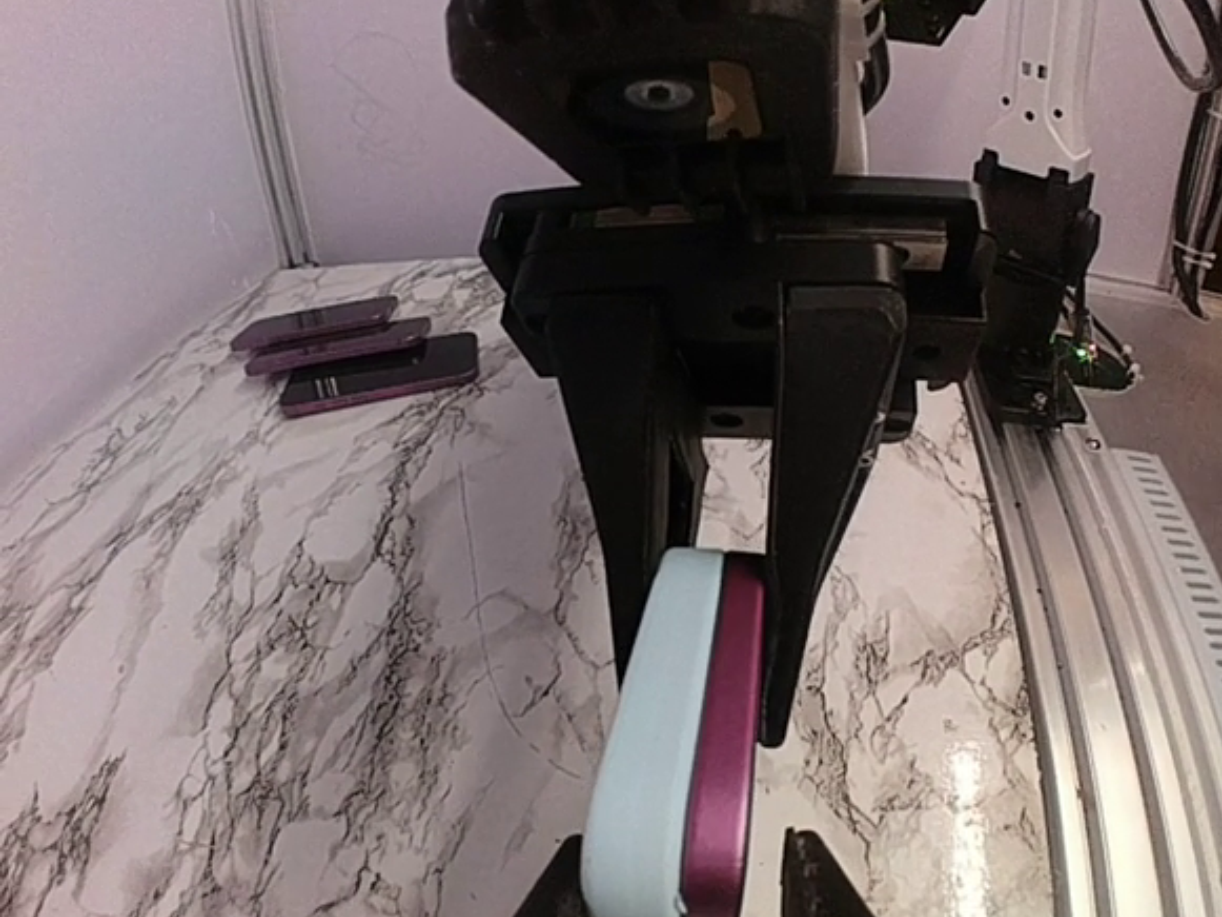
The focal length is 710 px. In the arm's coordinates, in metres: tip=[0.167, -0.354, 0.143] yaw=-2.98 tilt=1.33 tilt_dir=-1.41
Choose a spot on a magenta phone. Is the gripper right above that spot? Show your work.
Magenta phone: pixel (436, 364)
Spot straight below the gripper: (693, 865)
Gap right in the picture ~ -0.176 m
Gap up in the picture ~ 0.387 m
Picture right, in the arm's axes = (cos(yaw), sin(yaw)) = (cos(-2.98), sin(-2.98)) = (-0.987, -0.161)
Picture up, in the arm's axes = (-sin(yaw), cos(yaw)) = (0.161, -0.987)
Move = gap right * picture right + gap up * picture up = -0.176 * (-0.987, -0.161) + 0.387 * (0.161, -0.987) = (0.236, -0.354) m
New position = tip + move = (0.167, -0.354) + (0.236, -0.354) = (0.403, -0.708) m
Length of the move = sqrt(0.236**2 + (-0.354)**2) = 0.425 m
Lined up (within 0.02 m)? 0.425 >= 0.02, so no
